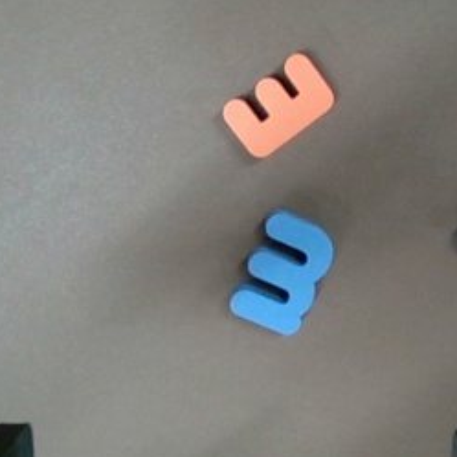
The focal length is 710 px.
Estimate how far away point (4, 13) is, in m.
0.219
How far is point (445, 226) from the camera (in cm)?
23.8
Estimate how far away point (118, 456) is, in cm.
24.7
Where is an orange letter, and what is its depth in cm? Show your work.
Location: (289, 111)
Opposite edges: (237, 137), (321, 75)
Size in pixels = sqrt((321 - 237)**2 + (137 - 75)**2) = 104 px
Actual size ~ 3.2 cm
Distance from the camera = focal length * actual size / size in pixels = 710 * 3.2 / 104 = 21.8 cm
